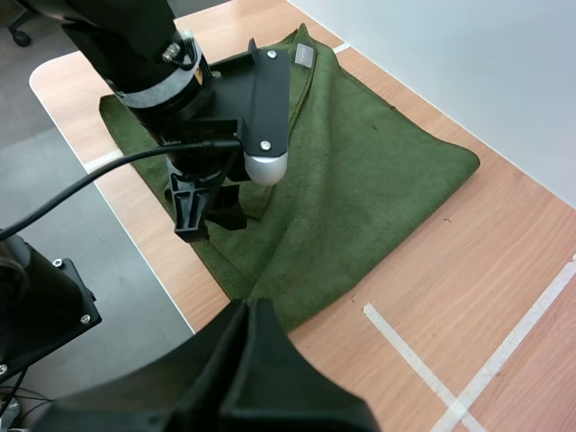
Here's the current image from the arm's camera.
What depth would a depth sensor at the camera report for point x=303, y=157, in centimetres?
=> 43.6 cm.
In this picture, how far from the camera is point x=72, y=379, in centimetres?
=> 95.4 cm.
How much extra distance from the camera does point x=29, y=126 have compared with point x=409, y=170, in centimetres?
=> 96.4 cm.
